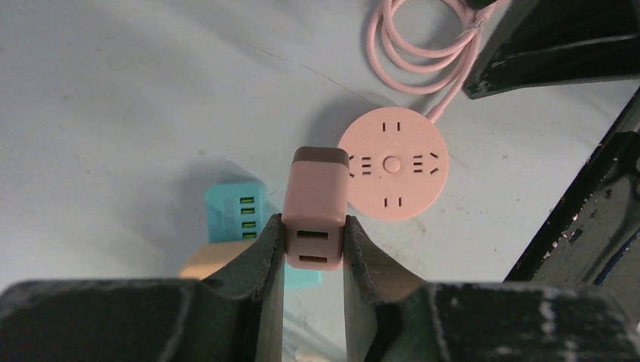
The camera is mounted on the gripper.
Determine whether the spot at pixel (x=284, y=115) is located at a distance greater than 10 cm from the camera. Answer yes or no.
yes
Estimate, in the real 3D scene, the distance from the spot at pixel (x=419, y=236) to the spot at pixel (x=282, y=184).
14.3 cm
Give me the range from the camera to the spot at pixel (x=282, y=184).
31.1 cm
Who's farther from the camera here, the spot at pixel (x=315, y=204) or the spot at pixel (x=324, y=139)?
the spot at pixel (x=324, y=139)
